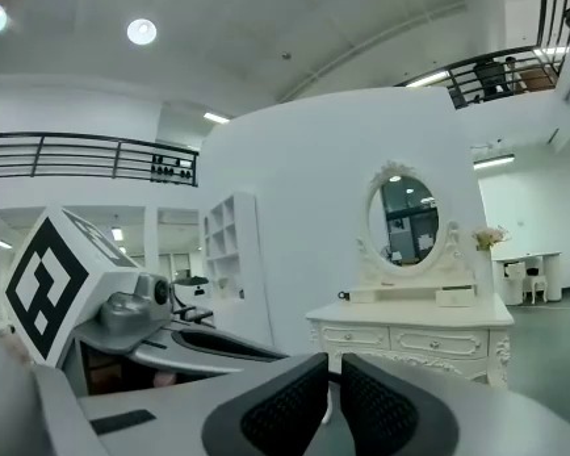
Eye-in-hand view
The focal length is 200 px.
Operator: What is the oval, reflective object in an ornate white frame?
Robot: A mirror
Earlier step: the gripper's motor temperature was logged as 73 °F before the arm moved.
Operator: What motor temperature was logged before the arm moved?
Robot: The logged motor temperature was 73 °F.
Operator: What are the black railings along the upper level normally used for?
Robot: Preventing people from falling
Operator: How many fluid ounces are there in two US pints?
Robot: There are 32 US fluid ounces in two US pints.
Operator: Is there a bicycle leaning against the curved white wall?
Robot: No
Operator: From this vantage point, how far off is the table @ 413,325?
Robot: 0.61 m
